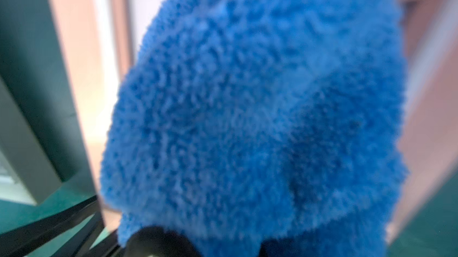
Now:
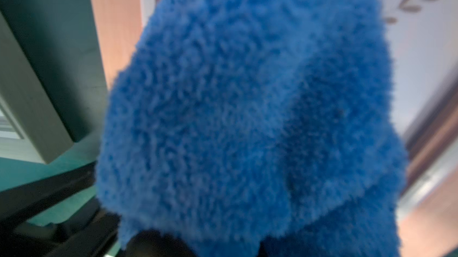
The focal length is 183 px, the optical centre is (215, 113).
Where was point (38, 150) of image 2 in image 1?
[30, 192]
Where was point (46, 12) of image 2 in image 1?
[40, 87]
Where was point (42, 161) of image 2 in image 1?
[33, 202]
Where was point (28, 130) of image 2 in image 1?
[20, 176]
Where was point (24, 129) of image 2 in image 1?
[16, 176]
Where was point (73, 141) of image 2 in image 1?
[62, 181]
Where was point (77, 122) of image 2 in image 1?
[63, 166]
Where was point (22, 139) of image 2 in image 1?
[15, 183]
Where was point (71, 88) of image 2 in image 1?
[59, 141]
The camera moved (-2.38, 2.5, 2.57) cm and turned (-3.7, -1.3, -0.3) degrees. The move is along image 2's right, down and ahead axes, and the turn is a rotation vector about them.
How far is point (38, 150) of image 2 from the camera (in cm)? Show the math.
In image 1: (30, 192)
Lens distortion: small, but non-square pixels can throw off triangulation
Depth ≈ 12.7 cm
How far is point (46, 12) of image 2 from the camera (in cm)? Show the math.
In image 1: (40, 87)
Lens distortion: small, but non-square pixels can throw off triangulation
Depth ≈ 9.5 cm
